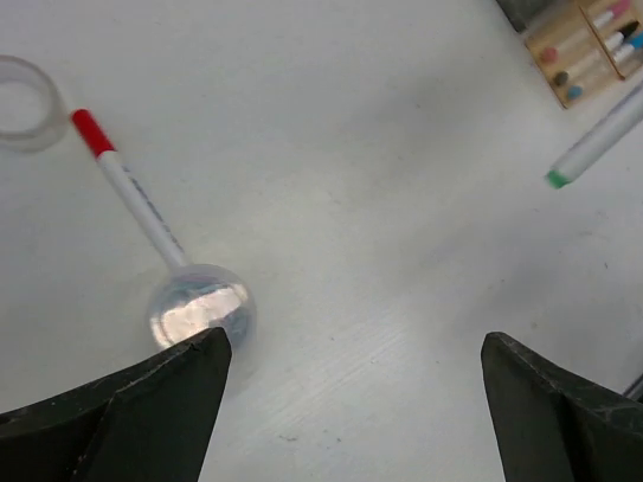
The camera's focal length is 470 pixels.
Prompt: How much lateral travel brings the tool tip in line with the marker at (548, 56)?
A. left 6.3 inches
B. right 6.3 inches
Response: B

Prompt: What is the projected distance from the fingertips to the marker at (548, 56) along the approach direction?
A. 23.2 inches
B. 13.3 inches
Response: B

